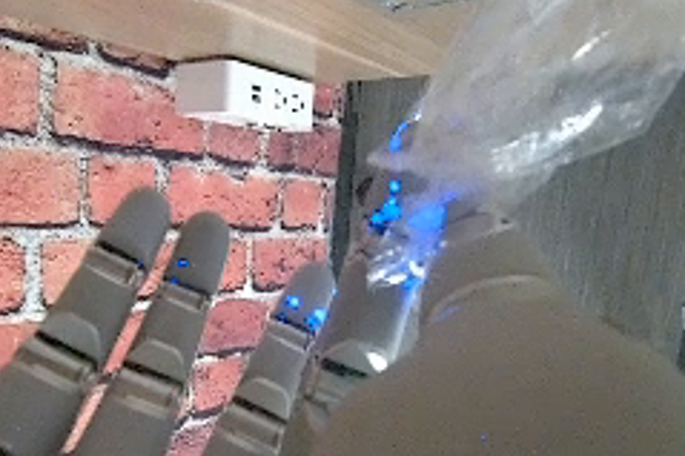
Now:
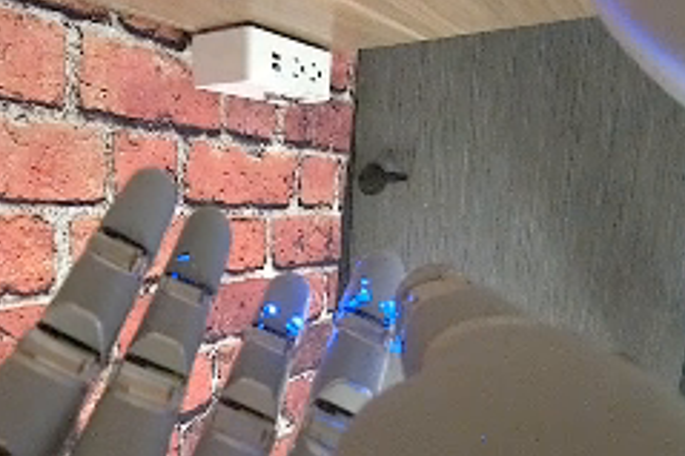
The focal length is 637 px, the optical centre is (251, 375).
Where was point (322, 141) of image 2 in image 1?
[306, 166]
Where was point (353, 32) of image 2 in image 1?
[335, 67]
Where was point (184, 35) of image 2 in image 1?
[167, 64]
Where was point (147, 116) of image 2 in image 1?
[125, 141]
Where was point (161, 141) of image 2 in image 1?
[139, 166]
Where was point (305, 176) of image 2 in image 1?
[287, 199]
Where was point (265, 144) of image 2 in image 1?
[248, 168]
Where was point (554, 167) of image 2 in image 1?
[549, 189]
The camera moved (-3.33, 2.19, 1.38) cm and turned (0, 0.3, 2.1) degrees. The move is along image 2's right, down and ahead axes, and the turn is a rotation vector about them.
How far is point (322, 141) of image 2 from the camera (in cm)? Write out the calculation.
Match in image 1: (306, 166)
Lens distortion: small, but non-square pixels can throw off triangulation
Depth by eye ≈ 83.0 cm
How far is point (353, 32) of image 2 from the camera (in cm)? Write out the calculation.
Match in image 1: (335, 67)
Lens distortion: small, but non-square pixels can throw off triangulation
Depth by eye ≈ 59.7 cm
